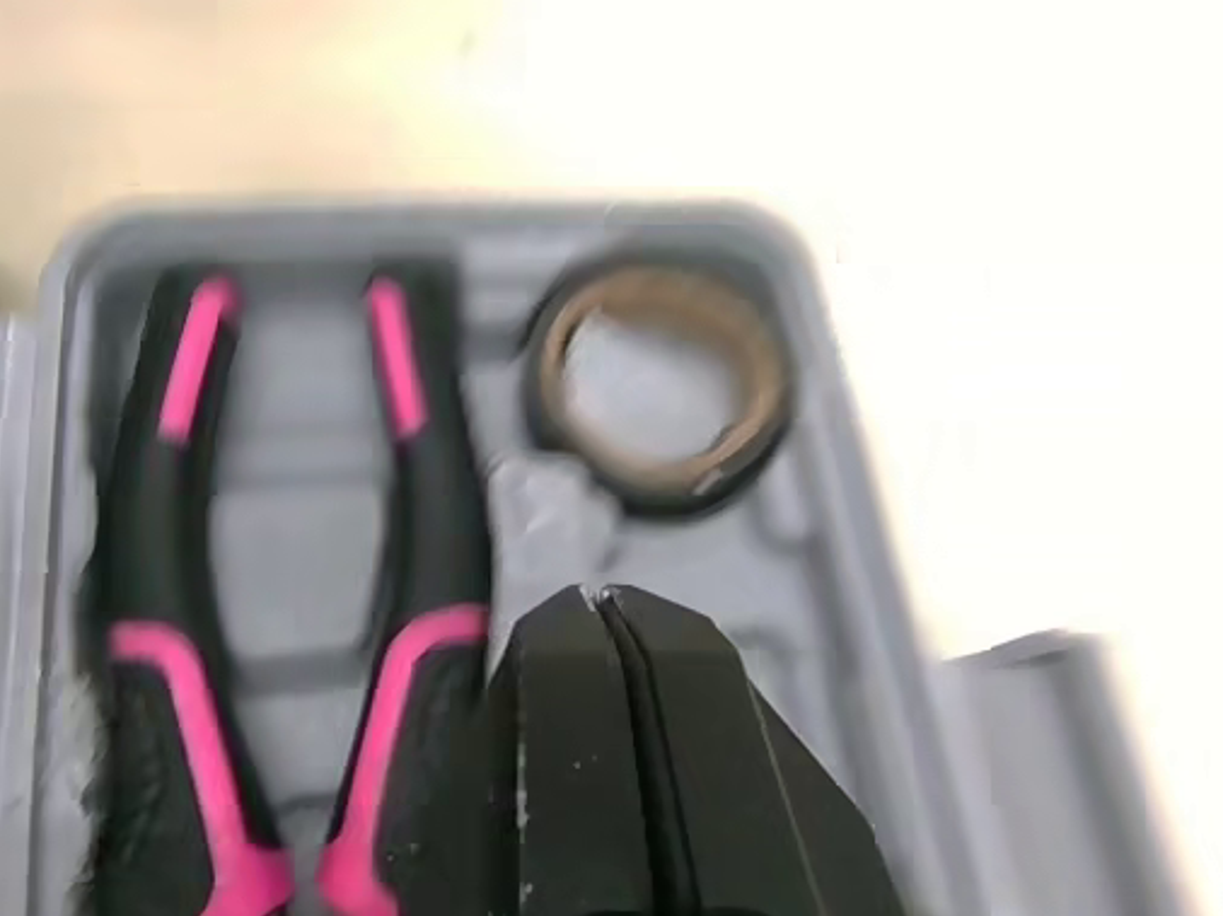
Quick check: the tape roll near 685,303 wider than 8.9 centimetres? no
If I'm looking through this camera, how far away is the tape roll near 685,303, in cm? Around 15.9 centimetres.
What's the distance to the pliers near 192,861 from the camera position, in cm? It's about 11.5 centimetres away.
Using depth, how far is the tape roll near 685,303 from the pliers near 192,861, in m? It comes to 0.113 metres.
